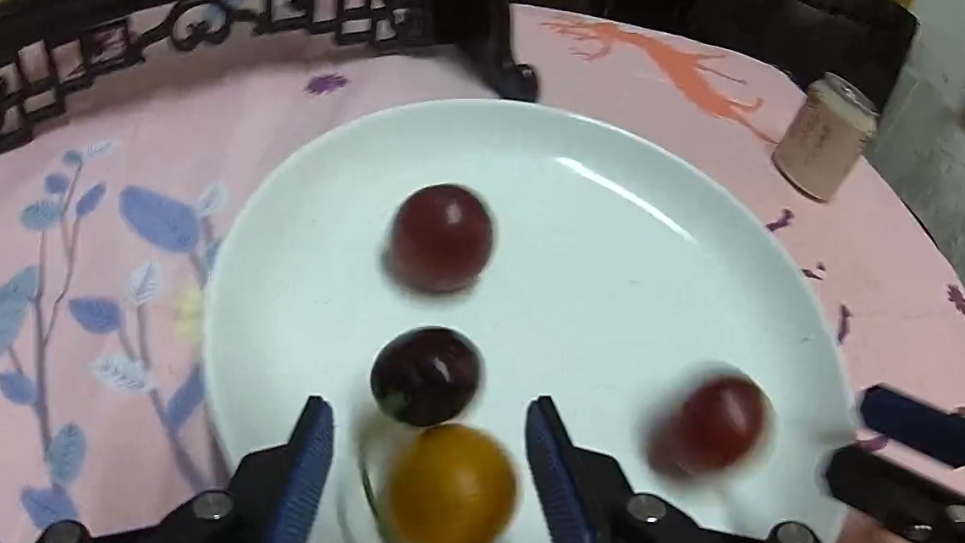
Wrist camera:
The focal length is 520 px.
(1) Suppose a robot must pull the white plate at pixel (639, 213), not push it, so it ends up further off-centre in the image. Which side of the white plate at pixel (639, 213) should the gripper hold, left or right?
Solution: right
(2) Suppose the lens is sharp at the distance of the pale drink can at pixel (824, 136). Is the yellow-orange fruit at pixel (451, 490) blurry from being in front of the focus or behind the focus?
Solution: in front of the focus
